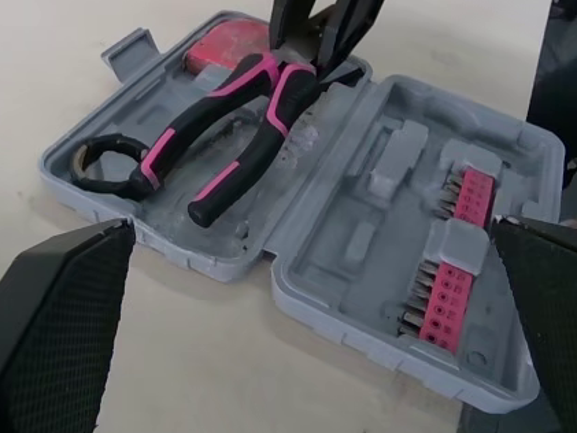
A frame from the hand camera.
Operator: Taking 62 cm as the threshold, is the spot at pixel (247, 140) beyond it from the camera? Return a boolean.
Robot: False
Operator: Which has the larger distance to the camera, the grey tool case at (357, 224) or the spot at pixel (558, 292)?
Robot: The grey tool case at (357, 224).
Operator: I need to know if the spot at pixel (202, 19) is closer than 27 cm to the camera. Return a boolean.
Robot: False
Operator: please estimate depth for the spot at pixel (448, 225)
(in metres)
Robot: 0.271 m.
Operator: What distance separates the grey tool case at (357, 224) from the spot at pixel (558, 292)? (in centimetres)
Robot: 19.3 cm.
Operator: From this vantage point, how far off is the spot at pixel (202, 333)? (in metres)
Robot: 0.232 m.
